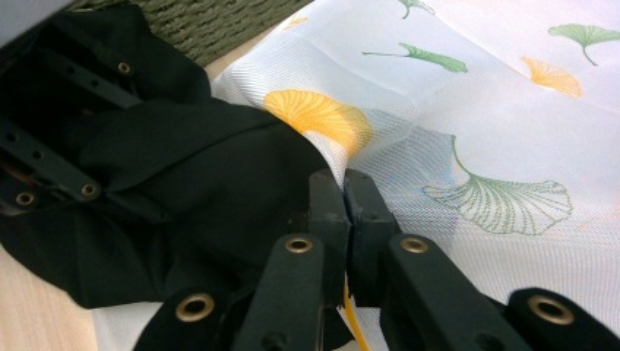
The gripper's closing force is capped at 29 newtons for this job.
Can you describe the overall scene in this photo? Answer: A black gripper with brass-coloured rivets reaches in from the bottom of the view, its jaws closed on the edge of a pale, leaf-printed fabric. A crumpled black cloth lies to the left, with another black jointed mechanism at the far left edge. A green woven item and a light wood-toned surface show behind them.
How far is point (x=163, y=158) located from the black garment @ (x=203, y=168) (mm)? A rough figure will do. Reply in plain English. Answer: About 19 mm, straight-line.
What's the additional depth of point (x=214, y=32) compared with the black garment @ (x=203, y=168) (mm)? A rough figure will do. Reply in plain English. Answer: Around 106 mm deeper.
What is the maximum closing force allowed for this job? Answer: 29 newtons
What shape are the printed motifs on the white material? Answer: Fan-shaped ginkgo leaves
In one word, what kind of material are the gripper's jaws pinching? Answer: Fabric
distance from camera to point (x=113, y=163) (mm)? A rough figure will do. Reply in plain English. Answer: Its depth is about 143 mm.
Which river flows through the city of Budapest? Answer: The Danube
